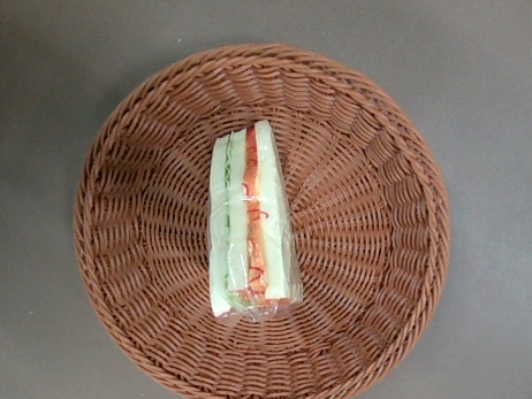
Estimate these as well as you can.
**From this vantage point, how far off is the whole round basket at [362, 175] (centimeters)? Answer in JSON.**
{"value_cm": 36.2}

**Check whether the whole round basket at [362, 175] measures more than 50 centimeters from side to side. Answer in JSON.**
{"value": false}

